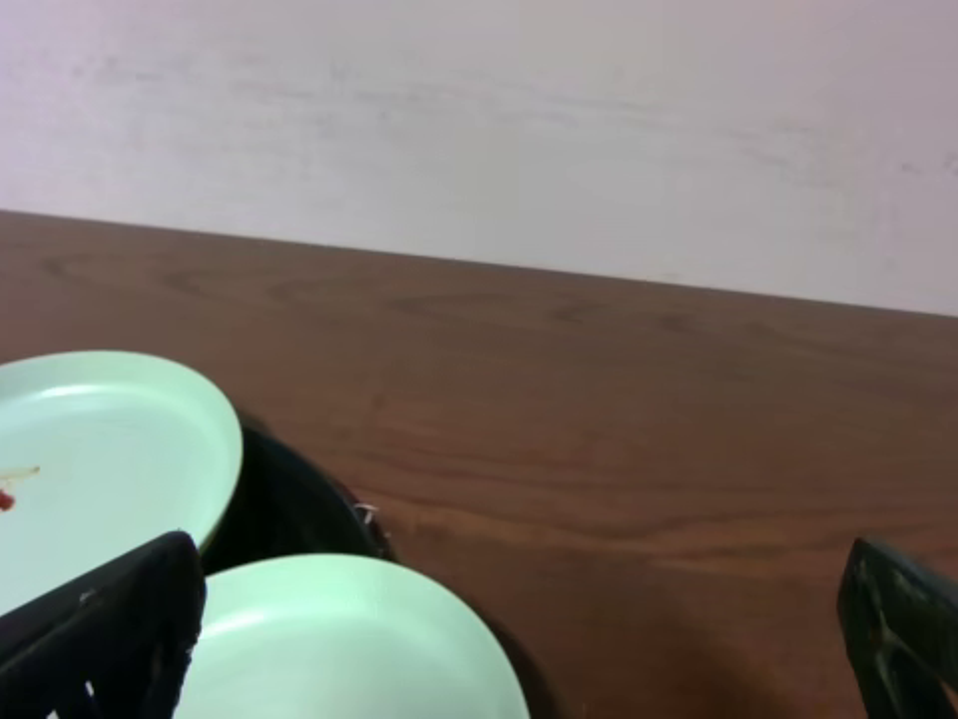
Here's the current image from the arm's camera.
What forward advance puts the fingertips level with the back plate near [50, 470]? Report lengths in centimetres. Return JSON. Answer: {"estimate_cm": 18.5}
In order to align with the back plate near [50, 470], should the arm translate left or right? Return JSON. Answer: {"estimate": "left"}
